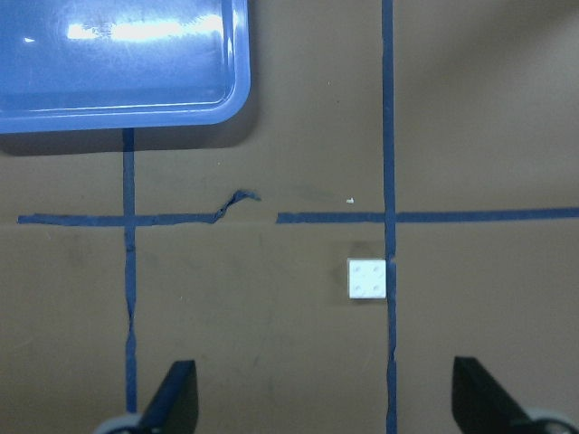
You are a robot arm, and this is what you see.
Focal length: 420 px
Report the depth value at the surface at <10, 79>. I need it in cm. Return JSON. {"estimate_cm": 38.5}
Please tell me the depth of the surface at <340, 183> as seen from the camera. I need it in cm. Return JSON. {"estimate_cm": 38.6}
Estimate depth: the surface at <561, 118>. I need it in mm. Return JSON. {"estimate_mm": 387}
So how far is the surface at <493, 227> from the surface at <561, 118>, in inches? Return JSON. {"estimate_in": 4.7}
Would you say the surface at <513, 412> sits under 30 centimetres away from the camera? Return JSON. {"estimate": true}
